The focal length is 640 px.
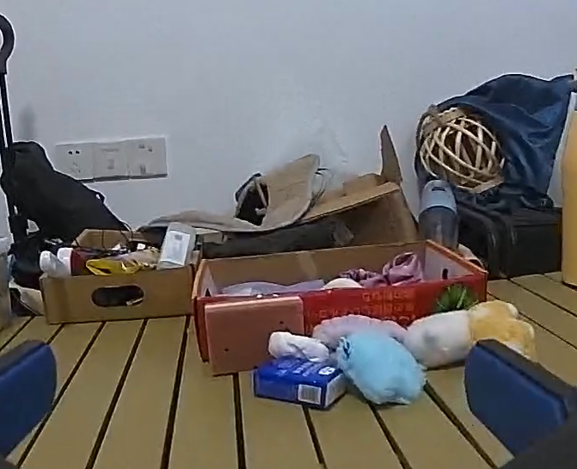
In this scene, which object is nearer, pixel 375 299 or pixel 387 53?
pixel 375 299

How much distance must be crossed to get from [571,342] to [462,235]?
46.0 cm

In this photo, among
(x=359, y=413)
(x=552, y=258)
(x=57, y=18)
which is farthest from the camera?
(x=57, y=18)

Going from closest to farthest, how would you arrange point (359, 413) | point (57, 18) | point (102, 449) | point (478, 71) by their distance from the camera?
point (102, 449) < point (359, 413) < point (57, 18) < point (478, 71)

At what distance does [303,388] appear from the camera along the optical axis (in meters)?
0.55

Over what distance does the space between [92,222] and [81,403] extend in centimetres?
66.6

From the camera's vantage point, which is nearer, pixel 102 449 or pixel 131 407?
pixel 102 449

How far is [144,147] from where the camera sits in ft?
4.60

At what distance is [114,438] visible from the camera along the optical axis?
50.4cm

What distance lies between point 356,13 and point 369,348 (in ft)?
3.40

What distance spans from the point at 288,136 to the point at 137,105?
1.135 feet

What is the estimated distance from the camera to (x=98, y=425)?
52.7 centimetres

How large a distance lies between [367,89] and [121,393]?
40.13 inches

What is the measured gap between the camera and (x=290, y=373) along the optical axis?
0.56m

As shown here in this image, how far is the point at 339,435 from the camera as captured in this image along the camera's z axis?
49.6cm

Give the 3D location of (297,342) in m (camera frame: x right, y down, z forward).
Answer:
(0.009, 0.102, 0.599)

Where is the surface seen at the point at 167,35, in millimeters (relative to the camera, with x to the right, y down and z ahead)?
(-269, -441, 1369)

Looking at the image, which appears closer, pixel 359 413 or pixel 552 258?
pixel 359 413

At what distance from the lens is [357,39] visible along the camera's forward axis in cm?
141.1

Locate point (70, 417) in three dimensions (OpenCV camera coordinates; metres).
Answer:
(-0.194, 0.167, 0.540)

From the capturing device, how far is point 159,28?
1.36 m

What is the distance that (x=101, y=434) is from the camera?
0.51m

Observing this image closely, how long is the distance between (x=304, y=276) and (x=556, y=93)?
0.75 m
